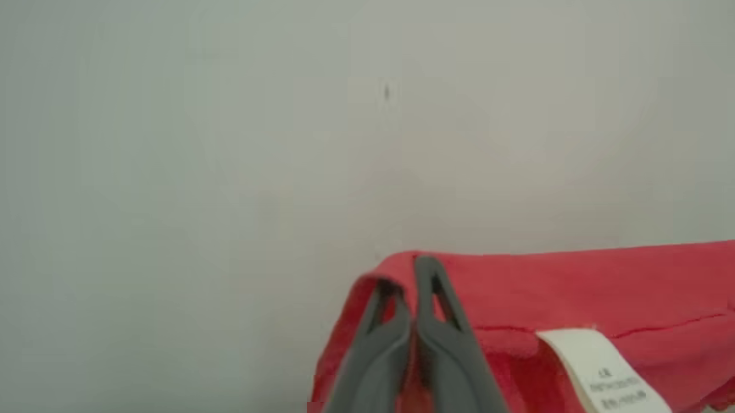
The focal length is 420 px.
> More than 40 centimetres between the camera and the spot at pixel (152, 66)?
No
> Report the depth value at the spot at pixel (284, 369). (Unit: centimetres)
About 44 centimetres
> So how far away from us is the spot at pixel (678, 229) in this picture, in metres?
About 0.46 metres
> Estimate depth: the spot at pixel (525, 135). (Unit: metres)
About 0.35 metres
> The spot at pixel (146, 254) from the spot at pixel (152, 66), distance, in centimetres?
About 15 centimetres
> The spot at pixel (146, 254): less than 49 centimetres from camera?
Yes
